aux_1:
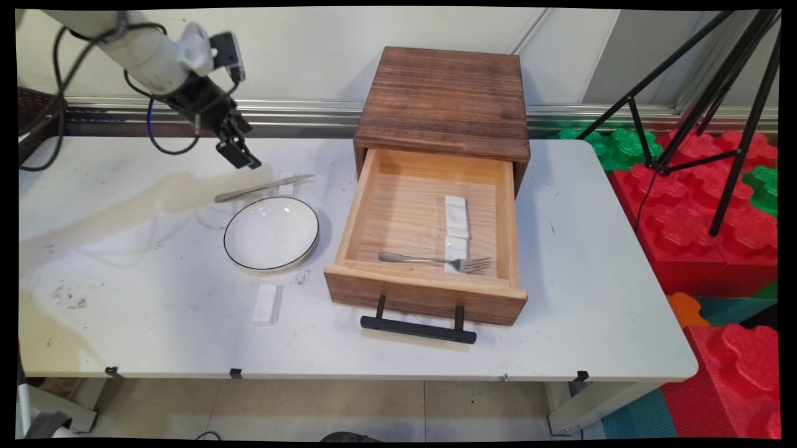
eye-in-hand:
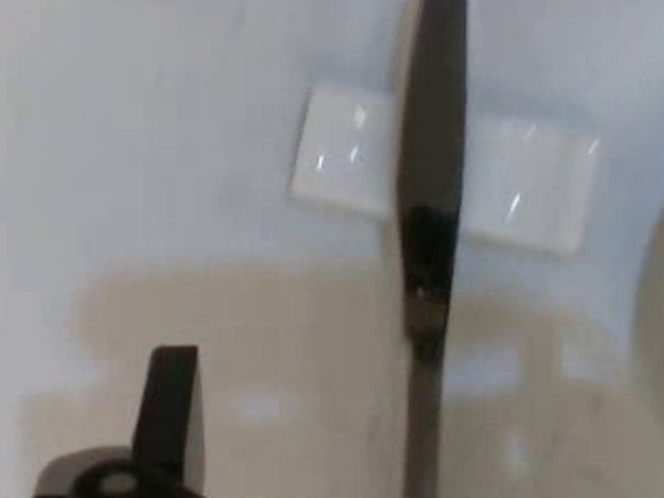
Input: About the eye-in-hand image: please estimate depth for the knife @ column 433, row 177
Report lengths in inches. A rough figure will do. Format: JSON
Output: {"estimate_in": 13}
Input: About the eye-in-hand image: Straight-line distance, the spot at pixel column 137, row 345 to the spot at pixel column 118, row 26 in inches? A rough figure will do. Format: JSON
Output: {"estimate_in": 3}
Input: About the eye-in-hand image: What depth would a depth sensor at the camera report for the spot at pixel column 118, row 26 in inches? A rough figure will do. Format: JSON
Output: {"estimate_in": 14}
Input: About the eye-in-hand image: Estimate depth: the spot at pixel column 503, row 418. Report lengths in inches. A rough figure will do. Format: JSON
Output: {"estimate_in": 13}
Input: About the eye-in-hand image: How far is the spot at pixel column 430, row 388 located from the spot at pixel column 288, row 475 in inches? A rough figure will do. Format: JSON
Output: {"estimate_in": 2}
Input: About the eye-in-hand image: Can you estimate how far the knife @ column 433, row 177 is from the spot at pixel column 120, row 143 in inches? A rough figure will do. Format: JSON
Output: {"estimate_in": 4}
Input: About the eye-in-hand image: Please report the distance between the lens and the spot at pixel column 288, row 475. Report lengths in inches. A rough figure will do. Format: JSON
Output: {"estimate_in": 13}
